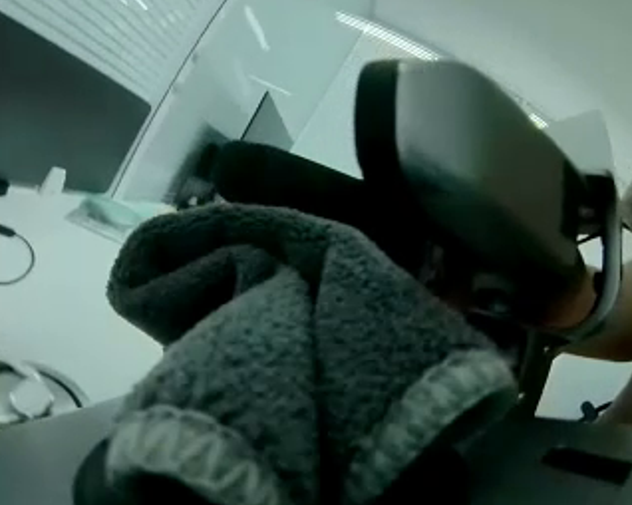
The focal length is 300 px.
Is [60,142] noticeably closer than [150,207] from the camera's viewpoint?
Yes

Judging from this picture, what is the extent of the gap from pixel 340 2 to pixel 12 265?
167.1 centimetres

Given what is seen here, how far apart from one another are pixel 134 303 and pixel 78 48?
1.857 ft

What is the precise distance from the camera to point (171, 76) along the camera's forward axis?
0.608 meters

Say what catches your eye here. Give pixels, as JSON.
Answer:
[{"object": "cloth", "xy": [305, 342]}]

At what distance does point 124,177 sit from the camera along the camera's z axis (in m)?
0.651

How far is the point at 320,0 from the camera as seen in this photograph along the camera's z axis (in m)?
1.039

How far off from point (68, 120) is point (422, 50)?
89.35 inches

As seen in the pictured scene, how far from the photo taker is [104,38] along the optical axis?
38.7cm

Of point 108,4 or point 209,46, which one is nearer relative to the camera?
point 108,4

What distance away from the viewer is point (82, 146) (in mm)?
447

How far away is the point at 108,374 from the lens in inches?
9.46

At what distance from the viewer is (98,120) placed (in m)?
0.446

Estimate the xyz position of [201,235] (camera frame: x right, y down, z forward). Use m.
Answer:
(-0.041, -0.006, 0.102)

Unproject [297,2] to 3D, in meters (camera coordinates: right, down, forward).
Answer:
(-0.038, -0.912, 0.895)

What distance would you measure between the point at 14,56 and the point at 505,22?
2.346 metres

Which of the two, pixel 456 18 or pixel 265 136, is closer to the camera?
pixel 265 136

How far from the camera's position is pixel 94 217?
469 mm
